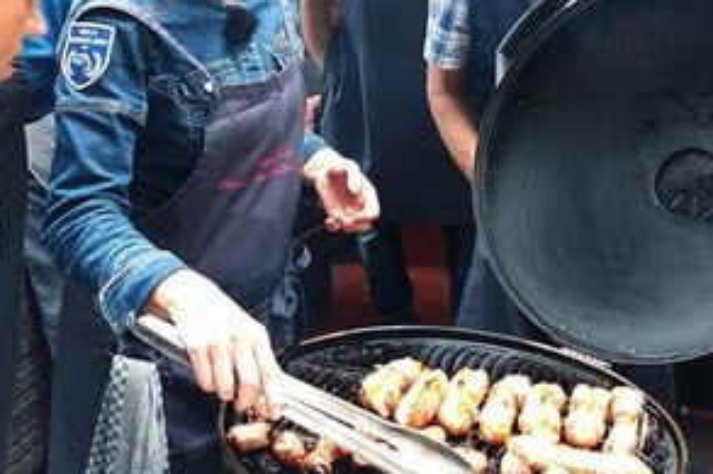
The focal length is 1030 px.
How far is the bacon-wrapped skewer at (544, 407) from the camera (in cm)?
123.6
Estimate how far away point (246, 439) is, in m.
1.135
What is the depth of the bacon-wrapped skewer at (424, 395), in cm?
122.2
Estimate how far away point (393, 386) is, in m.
1.238
